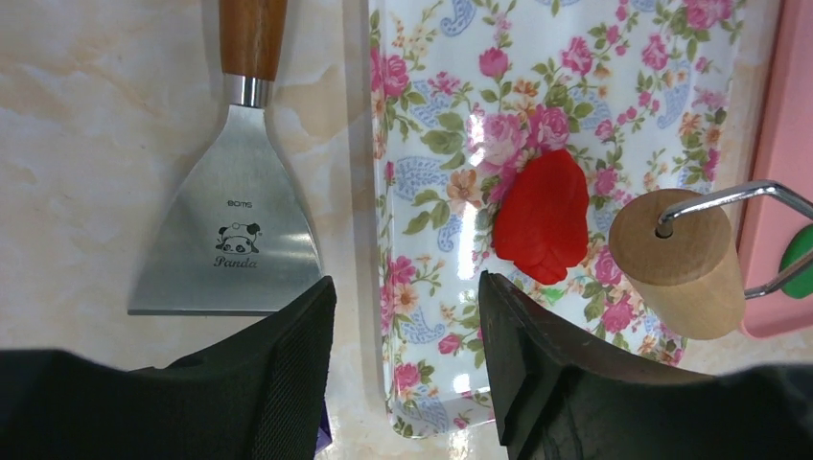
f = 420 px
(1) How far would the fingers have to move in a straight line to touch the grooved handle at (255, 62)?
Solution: 4.1 in, roughly.
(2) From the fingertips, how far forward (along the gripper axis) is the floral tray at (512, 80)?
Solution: 4.4 in in the pointing direction.
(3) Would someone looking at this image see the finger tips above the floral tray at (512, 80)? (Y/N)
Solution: N.
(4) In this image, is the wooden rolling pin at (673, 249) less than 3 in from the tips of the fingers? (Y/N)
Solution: N.
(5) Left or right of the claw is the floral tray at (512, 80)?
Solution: Right, that's it.
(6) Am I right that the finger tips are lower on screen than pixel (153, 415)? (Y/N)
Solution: N.
